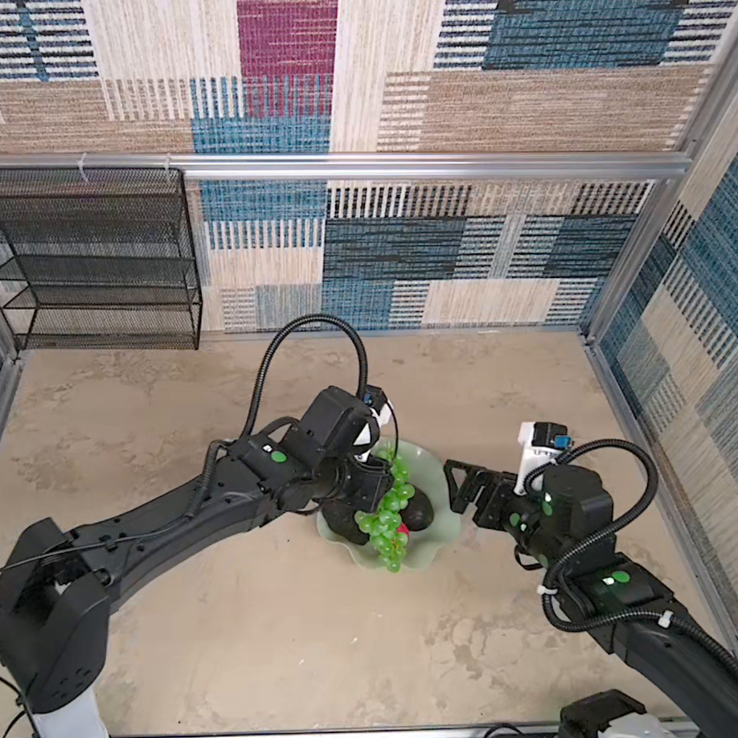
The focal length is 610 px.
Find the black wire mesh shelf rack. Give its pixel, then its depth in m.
(75, 258), 1.123 m
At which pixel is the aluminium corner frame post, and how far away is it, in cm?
(636, 268), 112.4 cm
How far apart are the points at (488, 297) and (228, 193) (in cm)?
55.8
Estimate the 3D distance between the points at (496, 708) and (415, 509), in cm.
27.8
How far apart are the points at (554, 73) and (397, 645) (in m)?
0.85
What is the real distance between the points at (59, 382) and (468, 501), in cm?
78.9
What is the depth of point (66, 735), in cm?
57.8
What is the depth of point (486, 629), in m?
0.86
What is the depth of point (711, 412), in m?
0.95
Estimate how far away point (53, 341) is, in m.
1.26
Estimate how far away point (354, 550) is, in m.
0.88
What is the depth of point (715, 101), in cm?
88.5
